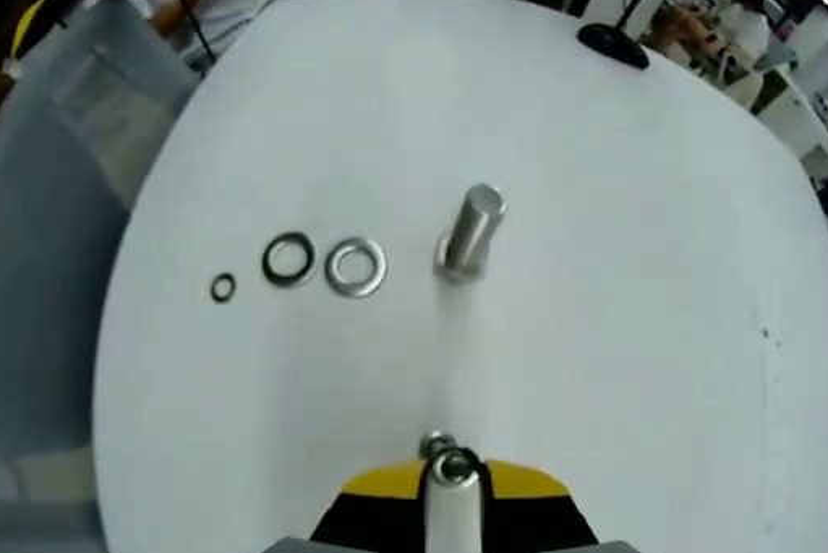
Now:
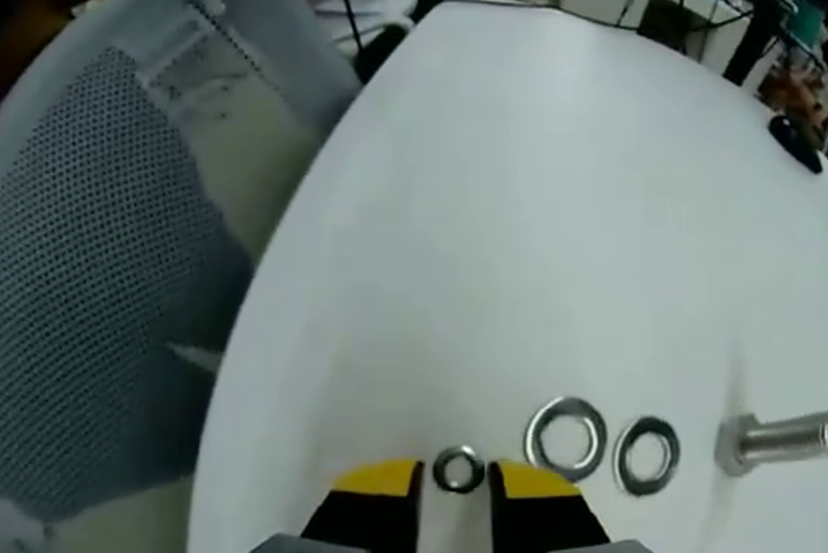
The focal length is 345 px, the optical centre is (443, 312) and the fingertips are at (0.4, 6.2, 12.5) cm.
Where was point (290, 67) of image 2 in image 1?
[155, 82]
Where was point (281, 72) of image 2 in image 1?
[151, 86]
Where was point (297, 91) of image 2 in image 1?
[160, 97]
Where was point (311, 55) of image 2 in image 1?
[168, 71]
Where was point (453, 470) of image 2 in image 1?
[219, 287]
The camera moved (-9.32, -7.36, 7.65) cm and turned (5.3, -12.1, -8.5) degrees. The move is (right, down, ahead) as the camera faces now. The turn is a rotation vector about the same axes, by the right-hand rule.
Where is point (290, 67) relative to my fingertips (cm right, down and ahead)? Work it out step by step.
In image 1: (155, 82)
Lens distortion: too large to triangulate
Depth by eye: about 15.9 cm
Right of the camera: about -9.5 cm
Down from the camera: about -15.3 cm
Offset = (right, down, depth) - fingertips = (-9.5, -15.3, 15.9) - (0.4, 6.2, 12.5) = (-9.9, -21.5, 3.4) cm
Between the fingers? no
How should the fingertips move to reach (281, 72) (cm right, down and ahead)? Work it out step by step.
In image 1: (151, 86)
Lens distortion: too large to triangulate
Depth by eye: about 15.6 cm
Right of the camera: about -10.0 cm
Down from the camera: about -14.7 cm
Offset = (right, down, depth) - fingertips = (-10.0, -14.7, 15.6) - (0.4, 6.2, 12.5) = (-10.4, -20.9, 3.1) cm
Between the fingers? no
